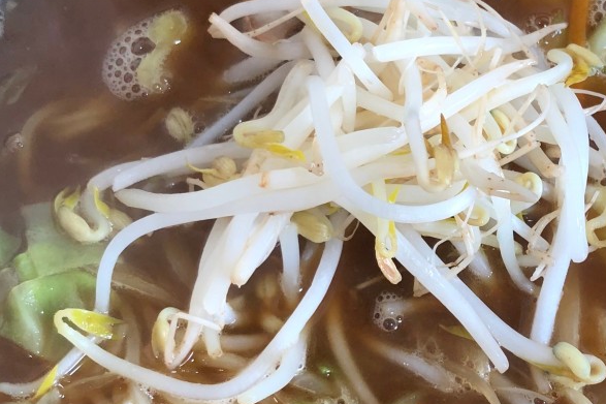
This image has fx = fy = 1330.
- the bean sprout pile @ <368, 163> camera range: 24 cm
